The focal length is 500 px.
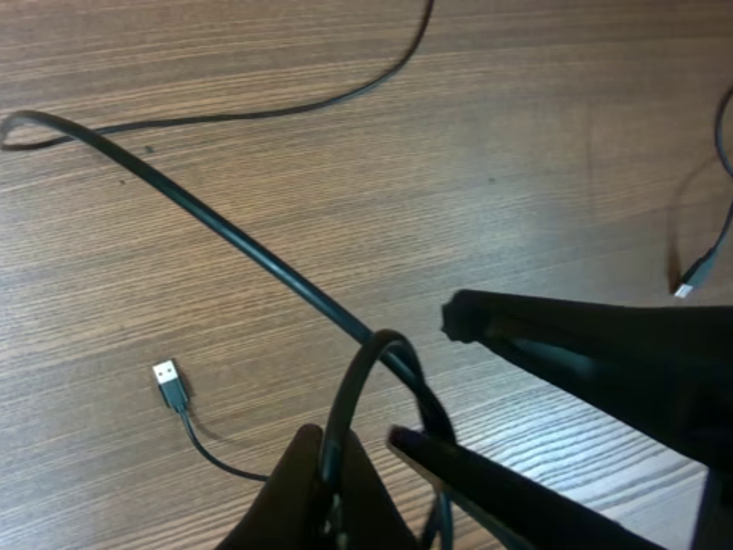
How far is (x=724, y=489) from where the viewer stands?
11.5cm

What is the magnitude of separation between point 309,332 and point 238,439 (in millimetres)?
87

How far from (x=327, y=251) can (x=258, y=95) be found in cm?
11.3

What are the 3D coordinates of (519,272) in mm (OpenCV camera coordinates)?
(121, -2, 403)

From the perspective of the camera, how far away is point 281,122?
327mm

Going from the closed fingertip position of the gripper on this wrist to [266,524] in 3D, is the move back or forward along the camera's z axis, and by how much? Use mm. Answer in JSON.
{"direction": "back", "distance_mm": 37}

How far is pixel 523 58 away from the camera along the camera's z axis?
1.272 ft

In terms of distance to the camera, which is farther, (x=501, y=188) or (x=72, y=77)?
(x=501, y=188)

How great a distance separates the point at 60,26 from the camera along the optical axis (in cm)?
27.6

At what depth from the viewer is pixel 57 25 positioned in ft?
0.90

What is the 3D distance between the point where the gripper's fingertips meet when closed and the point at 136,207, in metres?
0.26

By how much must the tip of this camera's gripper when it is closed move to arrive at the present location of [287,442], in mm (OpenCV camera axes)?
(-48, 84, 251)

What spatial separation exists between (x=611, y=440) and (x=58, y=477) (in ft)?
1.44

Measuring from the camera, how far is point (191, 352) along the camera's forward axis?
12.51 inches

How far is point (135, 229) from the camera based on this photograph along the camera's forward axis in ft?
0.98

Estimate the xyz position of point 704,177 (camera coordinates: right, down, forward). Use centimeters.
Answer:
(30.4, -8.7, 46.4)

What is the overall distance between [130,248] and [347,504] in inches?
11.04

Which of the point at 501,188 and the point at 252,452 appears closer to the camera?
the point at 252,452

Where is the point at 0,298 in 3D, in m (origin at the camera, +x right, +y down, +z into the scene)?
(-0.216, 0.014, 0.276)

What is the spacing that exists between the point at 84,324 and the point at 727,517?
312 millimetres

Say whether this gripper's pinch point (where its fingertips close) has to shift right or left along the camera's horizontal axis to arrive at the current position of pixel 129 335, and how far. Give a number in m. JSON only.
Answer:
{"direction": "left", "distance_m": 0.143}

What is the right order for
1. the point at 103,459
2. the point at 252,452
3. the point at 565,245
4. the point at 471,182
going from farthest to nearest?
the point at 565,245
the point at 471,182
the point at 252,452
the point at 103,459

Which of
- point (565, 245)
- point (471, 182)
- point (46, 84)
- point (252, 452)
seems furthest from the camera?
point (565, 245)

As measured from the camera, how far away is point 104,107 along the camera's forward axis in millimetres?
288

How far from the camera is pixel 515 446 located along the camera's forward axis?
1.364ft

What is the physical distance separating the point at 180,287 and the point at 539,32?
1.082 ft

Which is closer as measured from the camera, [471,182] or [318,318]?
[318,318]
